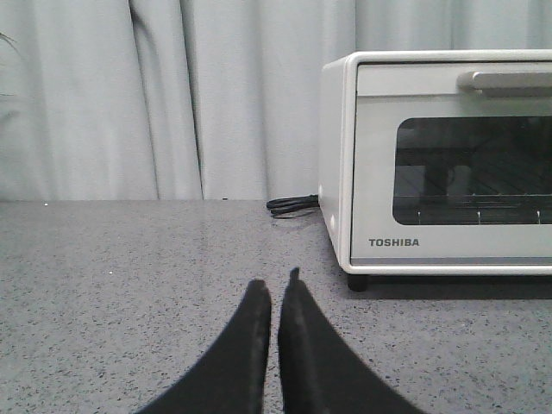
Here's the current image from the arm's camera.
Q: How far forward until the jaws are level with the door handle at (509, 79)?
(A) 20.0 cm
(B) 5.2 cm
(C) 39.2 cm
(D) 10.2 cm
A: (A)
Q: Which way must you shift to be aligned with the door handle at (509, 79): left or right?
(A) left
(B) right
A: (B)
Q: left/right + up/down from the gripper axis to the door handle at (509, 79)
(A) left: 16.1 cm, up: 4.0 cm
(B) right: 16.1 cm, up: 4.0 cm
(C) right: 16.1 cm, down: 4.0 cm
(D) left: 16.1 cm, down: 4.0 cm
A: (B)
